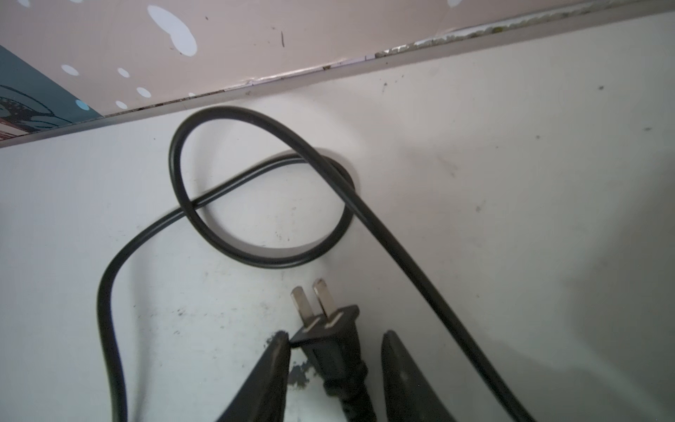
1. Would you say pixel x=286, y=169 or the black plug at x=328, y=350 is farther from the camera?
pixel x=286, y=169
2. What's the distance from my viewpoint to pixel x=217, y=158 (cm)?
around 14.0cm
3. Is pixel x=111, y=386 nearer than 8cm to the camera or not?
no
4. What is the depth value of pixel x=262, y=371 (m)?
around 0.072m
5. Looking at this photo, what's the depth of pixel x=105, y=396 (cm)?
around 12.0cm
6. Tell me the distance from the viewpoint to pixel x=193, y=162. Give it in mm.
around 143mm
